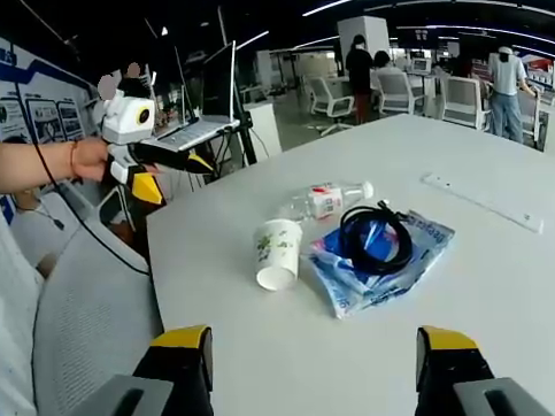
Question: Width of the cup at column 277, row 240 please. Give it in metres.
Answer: ~0.056 m.

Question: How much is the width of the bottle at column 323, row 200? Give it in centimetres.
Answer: ~5.4 cm.

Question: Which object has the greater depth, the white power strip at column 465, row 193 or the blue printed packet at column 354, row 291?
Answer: The white power strip.

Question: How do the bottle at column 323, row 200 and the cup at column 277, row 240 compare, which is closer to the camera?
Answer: The cup.

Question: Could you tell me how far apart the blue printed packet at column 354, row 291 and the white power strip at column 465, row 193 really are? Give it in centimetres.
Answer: ~35.0 cm.

